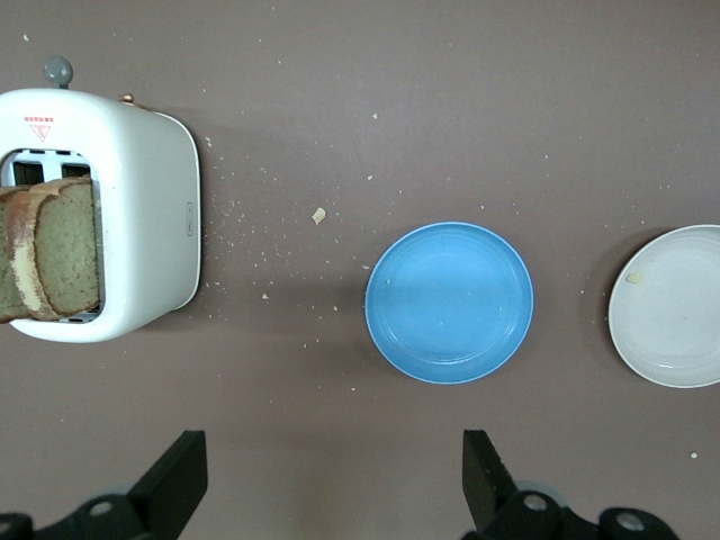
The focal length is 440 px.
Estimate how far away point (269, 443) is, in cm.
58.2
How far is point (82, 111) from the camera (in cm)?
35.5
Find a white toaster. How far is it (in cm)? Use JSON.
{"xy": [145, 224], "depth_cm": 39.5}
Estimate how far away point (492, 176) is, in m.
0.510
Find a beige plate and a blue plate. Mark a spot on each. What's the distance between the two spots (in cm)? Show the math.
Beige plate: at (668, 305), depth ~ 52.1 cm
Blue plate: at (450, 300), depth ~ 53.3 cm
Difference in the image plane ~ 26.2 cm
Depth difference = 53.3 - 52.1 = 1.2 cm
Total distance = sqrt(difference in the image plane**2 + depth difference**2) = sqrt(26.2**2 + 1.2**2) = 26.2 cm
